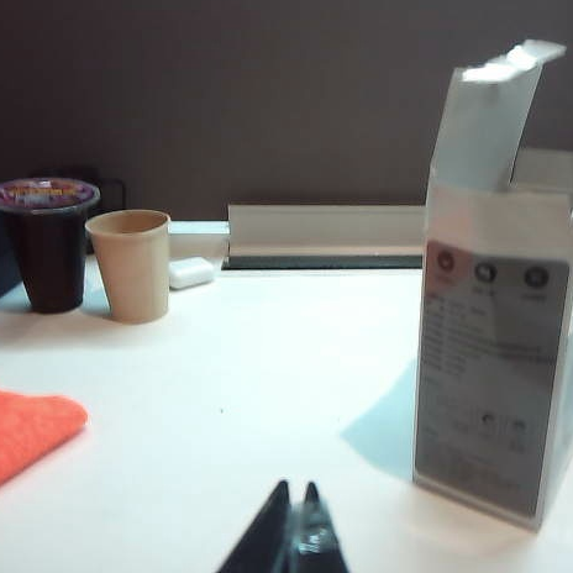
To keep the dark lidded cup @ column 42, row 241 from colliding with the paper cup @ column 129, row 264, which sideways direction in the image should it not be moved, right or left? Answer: right
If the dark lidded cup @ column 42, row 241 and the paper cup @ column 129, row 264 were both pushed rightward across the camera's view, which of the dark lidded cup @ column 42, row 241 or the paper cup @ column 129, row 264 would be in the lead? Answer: the paper cup
